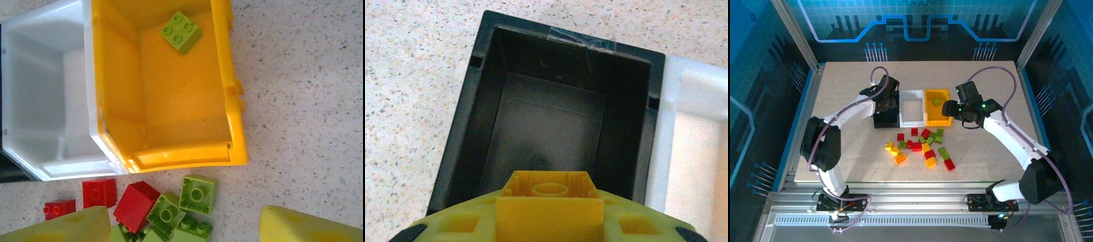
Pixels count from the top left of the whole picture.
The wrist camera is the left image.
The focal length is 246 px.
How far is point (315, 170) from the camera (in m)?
0.225
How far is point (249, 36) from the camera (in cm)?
25.5
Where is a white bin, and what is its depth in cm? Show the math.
Pixel: (48, 9)
Endpoints: (34, 10), (68, 178)
Size in the image = √((68 - 34)² + (178 - 10)²) = 171 px
Physical size ≈ 18.5 cm
Distance = focal length · physical size / size in the image = 246 · 18.5 / 171 = 26.6 cm
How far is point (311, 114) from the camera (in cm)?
22.9
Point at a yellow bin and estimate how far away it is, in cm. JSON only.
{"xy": [185, 156], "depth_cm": 22.6}
